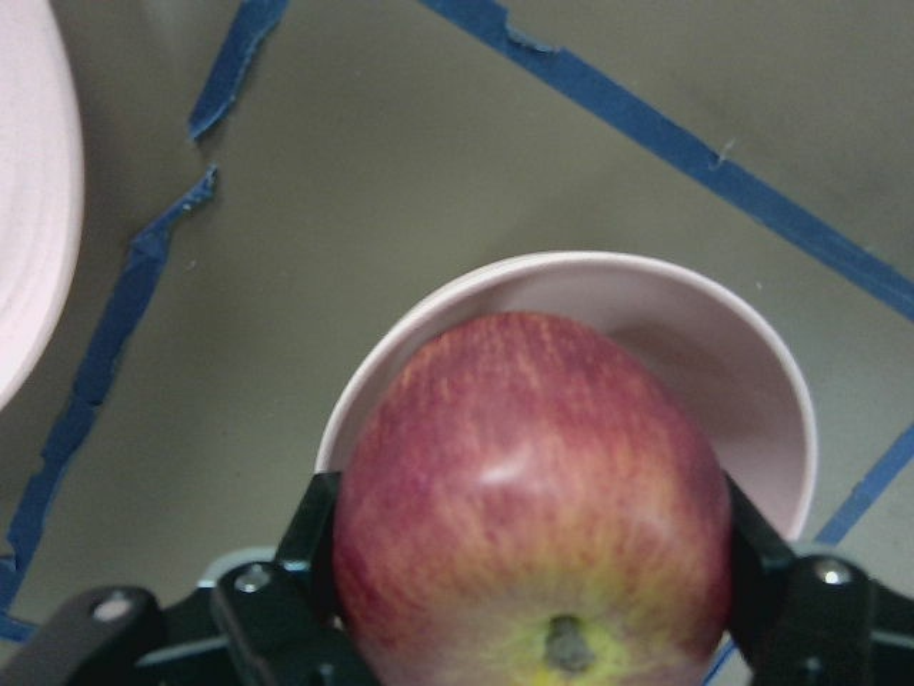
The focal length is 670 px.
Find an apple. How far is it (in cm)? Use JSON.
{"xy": [531, 529], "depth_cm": 10.9}
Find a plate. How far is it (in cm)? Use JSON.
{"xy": [43, 179], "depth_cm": 15.7}
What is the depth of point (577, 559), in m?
0.11
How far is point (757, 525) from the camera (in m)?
0.12
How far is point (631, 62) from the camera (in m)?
0.18
